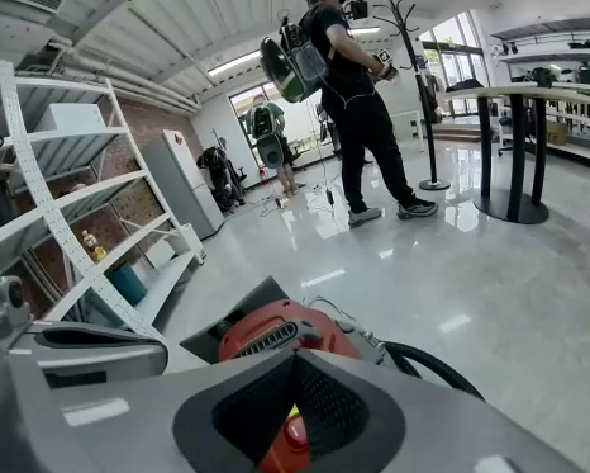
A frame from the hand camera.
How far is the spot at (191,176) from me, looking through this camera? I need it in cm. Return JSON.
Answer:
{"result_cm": 234.9}
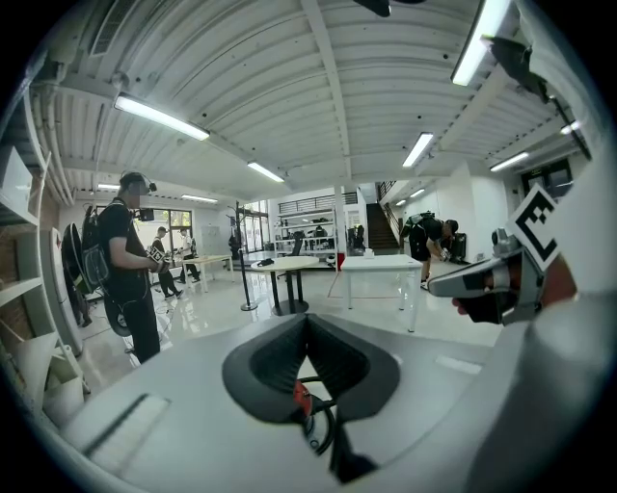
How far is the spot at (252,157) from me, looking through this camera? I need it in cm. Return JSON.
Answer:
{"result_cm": 257.5}
